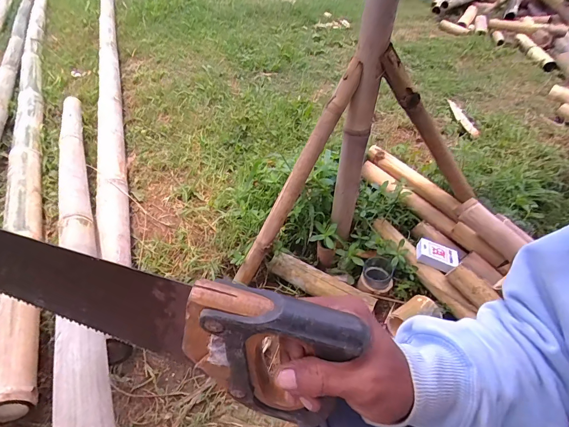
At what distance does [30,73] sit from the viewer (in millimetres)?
1403

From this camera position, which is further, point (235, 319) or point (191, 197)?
point (191, 197)

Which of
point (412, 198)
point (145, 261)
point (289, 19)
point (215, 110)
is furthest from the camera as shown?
point (289, 19)

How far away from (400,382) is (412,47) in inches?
68.98

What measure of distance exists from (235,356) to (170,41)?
6.195 ft

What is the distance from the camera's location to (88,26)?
1908mm

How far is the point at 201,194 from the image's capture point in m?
0.963

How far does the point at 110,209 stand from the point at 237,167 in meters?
0.377

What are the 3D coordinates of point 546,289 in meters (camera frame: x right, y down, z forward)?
(0.237, 0.069, 0.297)

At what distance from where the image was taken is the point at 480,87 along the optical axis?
140.3 cm

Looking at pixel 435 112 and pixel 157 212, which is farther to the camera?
pixel 435 112

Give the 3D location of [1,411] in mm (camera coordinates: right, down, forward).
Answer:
(-495, 346, 576)

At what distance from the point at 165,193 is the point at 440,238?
0.799 meters

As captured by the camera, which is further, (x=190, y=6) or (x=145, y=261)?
(x=190, y=6)

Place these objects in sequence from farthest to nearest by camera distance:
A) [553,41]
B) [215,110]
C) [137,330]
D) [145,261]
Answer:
[553,41] → [215,110] → [145,261] → [137,330]

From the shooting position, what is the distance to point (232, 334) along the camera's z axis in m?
0.224

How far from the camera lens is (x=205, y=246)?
34.45 inches

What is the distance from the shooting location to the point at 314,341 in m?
0.218

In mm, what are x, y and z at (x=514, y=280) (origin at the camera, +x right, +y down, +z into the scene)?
(223, 65, 318)

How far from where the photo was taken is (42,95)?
1333mm

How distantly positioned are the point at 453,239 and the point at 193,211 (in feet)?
2.340

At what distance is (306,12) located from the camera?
2.102m

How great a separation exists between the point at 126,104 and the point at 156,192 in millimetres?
565
